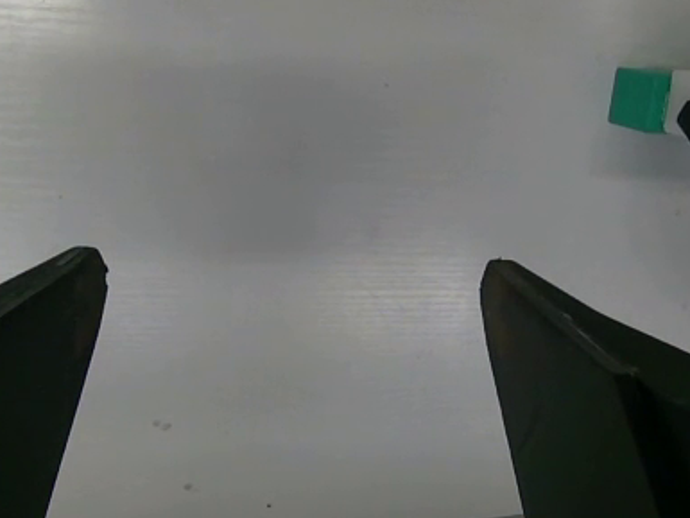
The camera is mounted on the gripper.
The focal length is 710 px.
Input: To pick up the teal-green cube, how wide is it across?
Output: 2.9 cm or so.
Input: Camera distance of the teal-green cube?
Output: The teal-green cube sits about 34.9 cm away.
